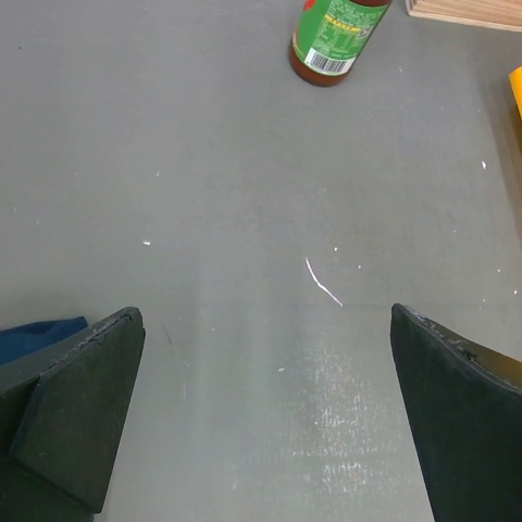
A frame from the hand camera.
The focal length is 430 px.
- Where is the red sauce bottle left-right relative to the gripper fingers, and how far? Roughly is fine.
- 45 mm to the right
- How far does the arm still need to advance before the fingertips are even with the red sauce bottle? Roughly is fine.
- 223 mm
